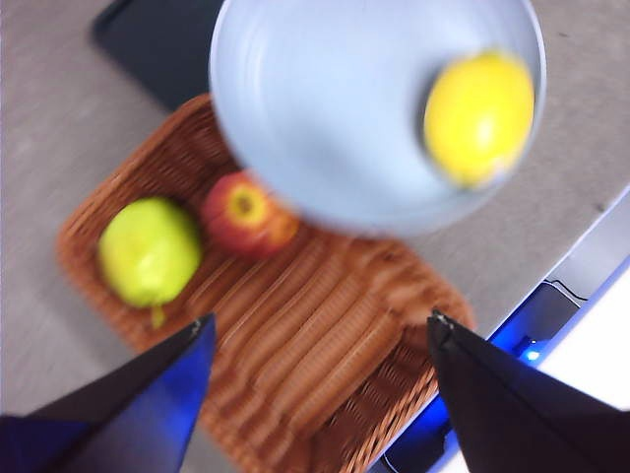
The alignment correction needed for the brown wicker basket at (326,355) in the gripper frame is 0.3 centimeters to the right and 15.2 centimeters down.
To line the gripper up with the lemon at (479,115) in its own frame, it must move 4.8 centimeters up.
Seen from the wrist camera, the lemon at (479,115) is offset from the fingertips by 8.6 centimeters to the right.
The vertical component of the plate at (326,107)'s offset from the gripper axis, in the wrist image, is 5.0 centimeters up.
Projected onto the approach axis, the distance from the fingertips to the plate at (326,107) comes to 17.4 centimeters.
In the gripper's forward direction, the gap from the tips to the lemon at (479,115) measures 13.8 centimeters.
